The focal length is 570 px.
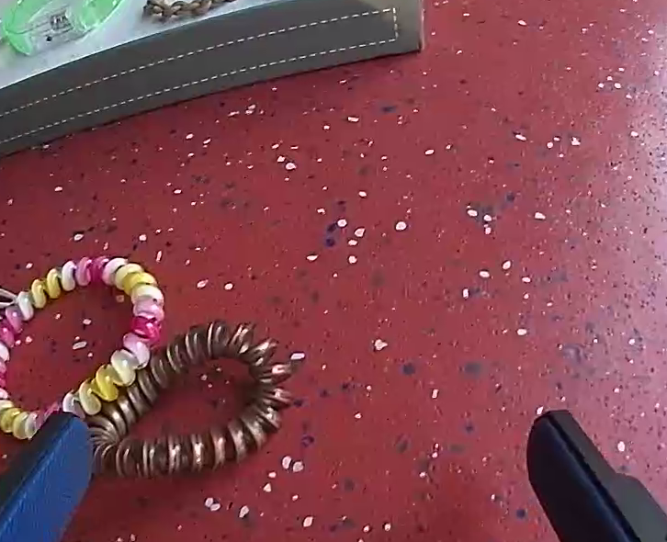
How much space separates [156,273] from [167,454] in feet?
0.21

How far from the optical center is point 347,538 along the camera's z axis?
0.428 feet

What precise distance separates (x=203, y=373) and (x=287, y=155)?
81 mm

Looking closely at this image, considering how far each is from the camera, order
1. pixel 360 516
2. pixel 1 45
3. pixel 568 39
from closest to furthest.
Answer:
pixel 360 516, pixel 568 39, pixel 1 45

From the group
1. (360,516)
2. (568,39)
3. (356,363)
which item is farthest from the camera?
(568,39)

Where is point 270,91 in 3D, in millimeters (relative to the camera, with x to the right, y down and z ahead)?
(-24, -70, 212)

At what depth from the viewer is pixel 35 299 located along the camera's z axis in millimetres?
174

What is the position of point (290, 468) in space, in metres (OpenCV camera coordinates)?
(-0.011, 0.052, 0.141)

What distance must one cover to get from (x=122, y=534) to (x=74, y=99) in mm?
162

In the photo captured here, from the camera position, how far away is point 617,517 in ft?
0.24

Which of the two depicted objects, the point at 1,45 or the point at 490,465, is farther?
the point at 1,45

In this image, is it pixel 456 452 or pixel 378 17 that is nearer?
pixel 456 452

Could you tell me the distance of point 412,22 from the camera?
0.20 meters

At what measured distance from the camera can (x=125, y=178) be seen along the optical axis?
0.20m

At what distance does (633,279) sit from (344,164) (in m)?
0.10

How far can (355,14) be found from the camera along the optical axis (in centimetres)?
19.2

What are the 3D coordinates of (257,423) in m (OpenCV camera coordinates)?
(-0.019, 0.039, 0.141)

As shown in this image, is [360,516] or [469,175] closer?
[360,516]

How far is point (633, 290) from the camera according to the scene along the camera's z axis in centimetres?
15.1

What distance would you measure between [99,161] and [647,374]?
20.6 cm

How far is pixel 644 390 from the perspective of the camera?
5.38 inches

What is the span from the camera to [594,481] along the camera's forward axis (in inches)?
3.27
